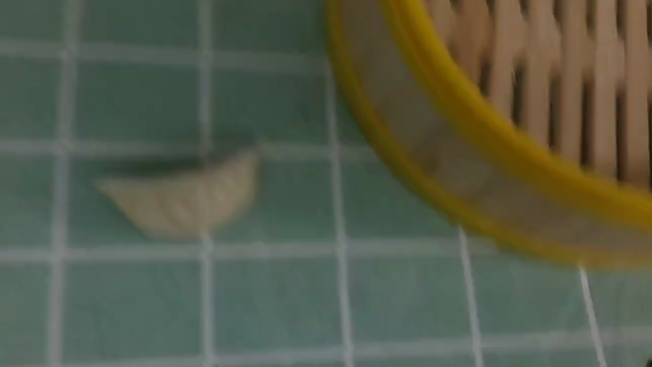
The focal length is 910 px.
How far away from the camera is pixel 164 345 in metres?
0.303

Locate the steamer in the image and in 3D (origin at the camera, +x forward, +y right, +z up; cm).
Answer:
(578,193), at (30.3, 8.4, -0.3)

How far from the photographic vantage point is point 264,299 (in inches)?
12.63

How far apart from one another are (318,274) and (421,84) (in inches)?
3.10

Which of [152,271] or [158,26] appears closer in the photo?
[152,271]

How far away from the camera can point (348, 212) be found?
0.346m

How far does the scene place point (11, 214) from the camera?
0.307m

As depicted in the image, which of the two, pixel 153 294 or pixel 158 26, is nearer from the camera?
pixel 153 294

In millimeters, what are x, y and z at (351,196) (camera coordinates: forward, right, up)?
(349, 10, -5)

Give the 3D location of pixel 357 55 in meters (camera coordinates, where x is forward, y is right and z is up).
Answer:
(0.351, 0.012, 0.049)

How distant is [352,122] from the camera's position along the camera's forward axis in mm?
364

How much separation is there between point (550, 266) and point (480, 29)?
0.098 m

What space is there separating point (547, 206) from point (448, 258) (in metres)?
0.051

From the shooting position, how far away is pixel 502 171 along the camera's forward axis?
0.307 m

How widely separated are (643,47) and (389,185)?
4.81 inches

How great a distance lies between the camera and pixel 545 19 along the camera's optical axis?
36.8cm

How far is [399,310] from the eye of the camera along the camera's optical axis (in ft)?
1.099
